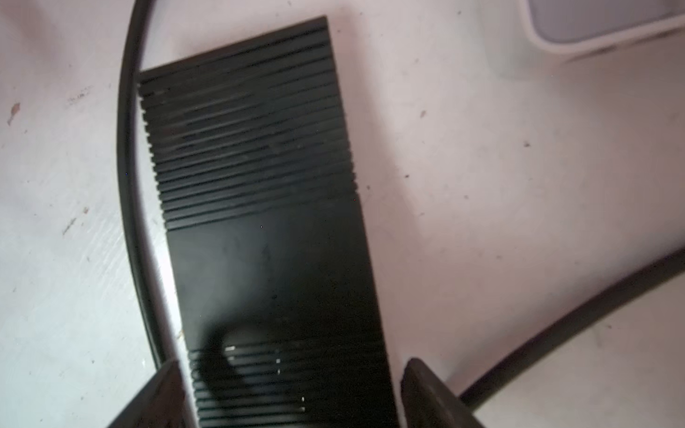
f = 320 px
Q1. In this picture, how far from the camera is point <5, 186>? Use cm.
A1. Somewhere near 12.1 cm.

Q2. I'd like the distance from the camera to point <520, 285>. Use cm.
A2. I'd say 12.5 cm.

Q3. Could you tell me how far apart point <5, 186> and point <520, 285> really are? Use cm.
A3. 22.1 cm or so.

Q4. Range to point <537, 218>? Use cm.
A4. Approximately 12.4 cm.

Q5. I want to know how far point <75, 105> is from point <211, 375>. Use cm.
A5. Around 12.2 cm.

